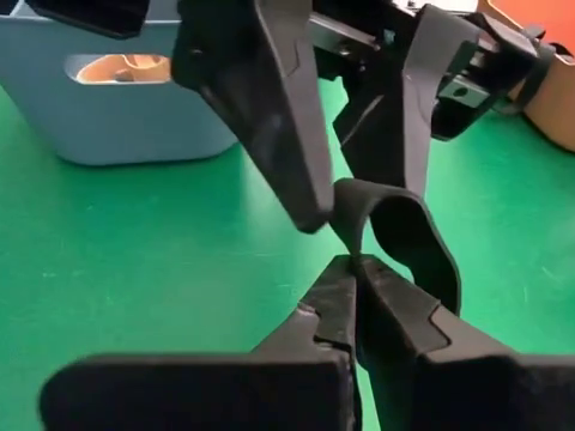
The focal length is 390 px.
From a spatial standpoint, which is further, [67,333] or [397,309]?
[67,333]

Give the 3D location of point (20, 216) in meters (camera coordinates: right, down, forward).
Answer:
(-0.182, 0.000, 0.278)

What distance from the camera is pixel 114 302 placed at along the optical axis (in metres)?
0.24

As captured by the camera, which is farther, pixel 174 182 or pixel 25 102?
pixel 174 182

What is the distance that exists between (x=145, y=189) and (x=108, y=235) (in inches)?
1.85

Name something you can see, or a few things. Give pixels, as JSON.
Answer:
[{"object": "black rubber band", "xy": [393, 228]}]

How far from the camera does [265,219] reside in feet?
0.95

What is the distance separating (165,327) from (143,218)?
88 mm

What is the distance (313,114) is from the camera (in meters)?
0.10

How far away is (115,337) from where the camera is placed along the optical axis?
22.4 centimetres

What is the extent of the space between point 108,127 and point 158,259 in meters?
0.10

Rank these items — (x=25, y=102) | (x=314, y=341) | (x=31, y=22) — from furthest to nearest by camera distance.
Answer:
1. (x=25, y=102)
2. (x=31, y=22)
3. (x=314, y=341)

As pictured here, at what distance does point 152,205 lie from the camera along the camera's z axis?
11.50 inches

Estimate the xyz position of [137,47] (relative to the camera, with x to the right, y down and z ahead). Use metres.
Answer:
(-0.088, -0.099, 0.234)

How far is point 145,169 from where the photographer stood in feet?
1.04

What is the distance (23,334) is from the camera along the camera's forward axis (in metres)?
0.22

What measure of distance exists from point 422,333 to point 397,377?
13mm

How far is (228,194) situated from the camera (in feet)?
1.00
